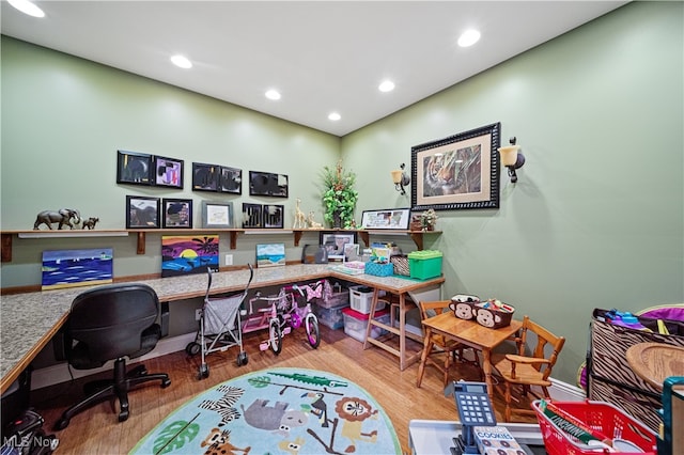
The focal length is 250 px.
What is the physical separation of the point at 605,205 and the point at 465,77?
1.66 m

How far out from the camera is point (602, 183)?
5.80 ft

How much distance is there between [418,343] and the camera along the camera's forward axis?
288cm

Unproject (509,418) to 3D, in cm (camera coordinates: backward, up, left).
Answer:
(-164, -127, -111)

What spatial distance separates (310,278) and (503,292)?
1.89m

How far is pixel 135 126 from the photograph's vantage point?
243cm

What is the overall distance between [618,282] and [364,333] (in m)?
2.20

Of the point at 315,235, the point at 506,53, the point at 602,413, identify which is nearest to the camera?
the point at 602,413

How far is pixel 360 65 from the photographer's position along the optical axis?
230cm

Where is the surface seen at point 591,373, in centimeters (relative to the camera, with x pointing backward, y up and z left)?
(-139, -82, -141)

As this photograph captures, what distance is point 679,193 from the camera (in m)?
1.51

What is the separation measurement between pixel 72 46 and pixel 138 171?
3.45 feet

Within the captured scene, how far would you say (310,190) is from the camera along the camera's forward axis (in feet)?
12.2

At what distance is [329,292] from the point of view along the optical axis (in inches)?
119

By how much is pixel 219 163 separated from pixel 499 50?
9.87 feet

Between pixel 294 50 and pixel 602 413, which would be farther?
pixel 294 50

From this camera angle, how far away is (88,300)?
1580 millimetres

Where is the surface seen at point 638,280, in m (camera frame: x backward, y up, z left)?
(-1.64, -0.35, -1.97)

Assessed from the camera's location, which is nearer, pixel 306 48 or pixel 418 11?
pixel 418 11

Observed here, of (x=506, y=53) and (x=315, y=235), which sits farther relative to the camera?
(x=315, y=235)

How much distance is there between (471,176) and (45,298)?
375cm

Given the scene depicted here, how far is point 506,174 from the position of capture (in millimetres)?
2248

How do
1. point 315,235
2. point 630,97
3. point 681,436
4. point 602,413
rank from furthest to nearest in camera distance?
point 315,235 → point 630,97 → point 602,413 → point 681,436
